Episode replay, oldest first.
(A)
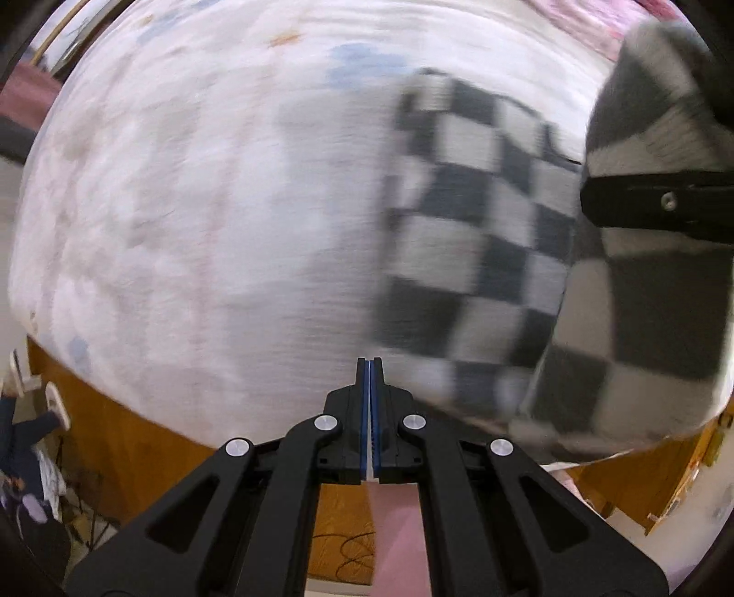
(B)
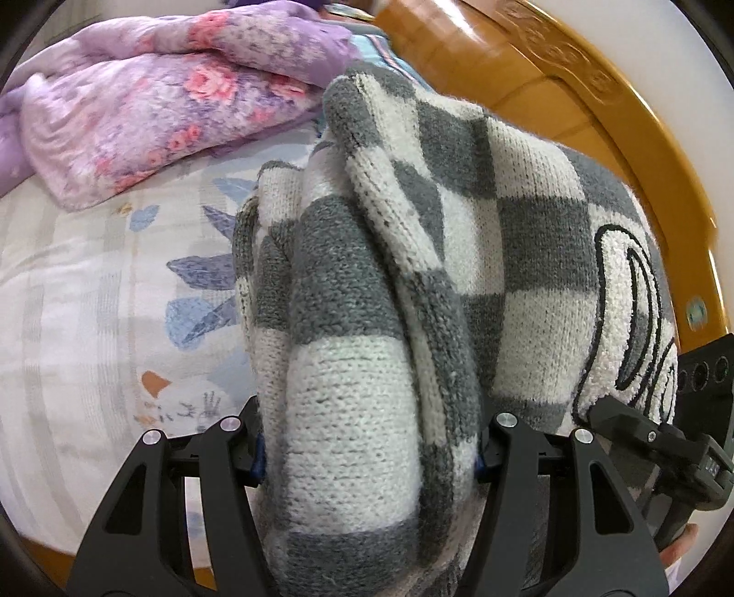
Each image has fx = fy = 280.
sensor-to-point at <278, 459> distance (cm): 7
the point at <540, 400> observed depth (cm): 9
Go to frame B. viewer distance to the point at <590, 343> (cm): 9
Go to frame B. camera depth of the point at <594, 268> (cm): 9
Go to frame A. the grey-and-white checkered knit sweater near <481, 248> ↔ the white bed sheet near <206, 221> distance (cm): 26
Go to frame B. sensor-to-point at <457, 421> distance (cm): 7
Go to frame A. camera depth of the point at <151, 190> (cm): 23
